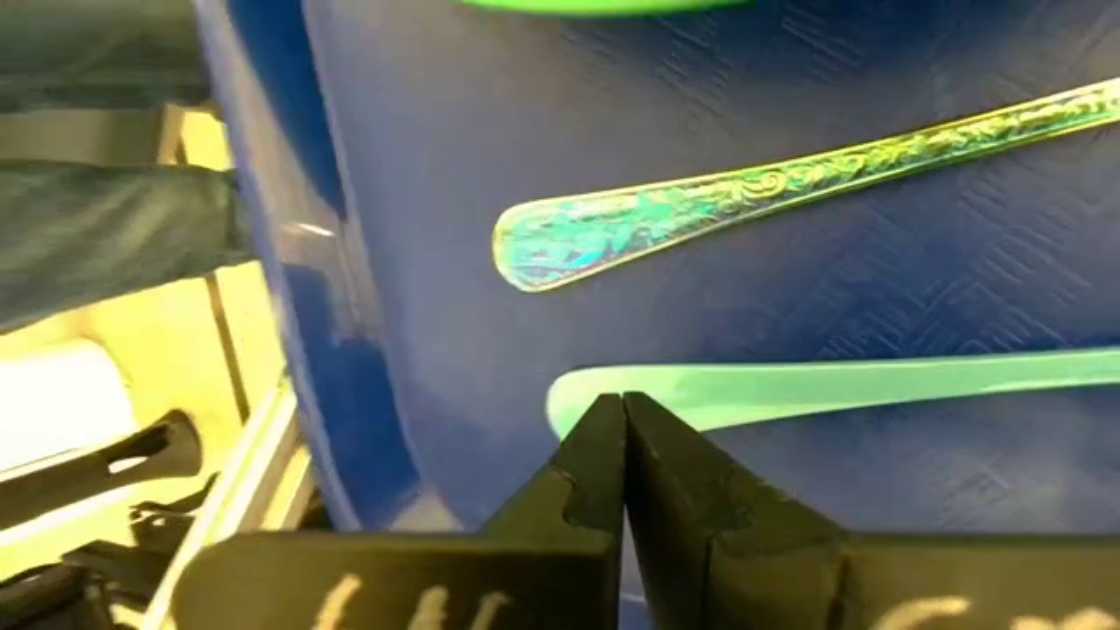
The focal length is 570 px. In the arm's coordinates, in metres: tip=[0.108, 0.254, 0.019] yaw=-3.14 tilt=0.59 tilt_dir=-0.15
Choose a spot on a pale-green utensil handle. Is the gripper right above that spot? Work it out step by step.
Pale-green utensil handle: at (721, 396)
Where the gripper would land: (658, 384)
Gap right in the image ≈ 0.014 m
Gap up in the image ≈ 0.000 m
Image right, in the arm's axes = (cos(yaw), sin(yaw)) = (cos(-3.14), sin(-3.14)) = (-1.000, -0.002)
Image up, in the arm's axes = (-sin(yaw), cos(yaw)) = (0.002, -1.000)
Move = gap right × image right + gap up × image up = 0.014 × (-1.000, -0.002) + 0.000 × (0.002, -1.000) = (-0.014, 0.000) m
Target = tip + move = (0.108, 0.254) + (-0.014, 0.000) = (0.094, 0.254) m
Length of the move = √((-0.014)² + 0.000²) = 0.014 m
Lined up (within 0.02 m)? 0.014 < 0.02, so yes
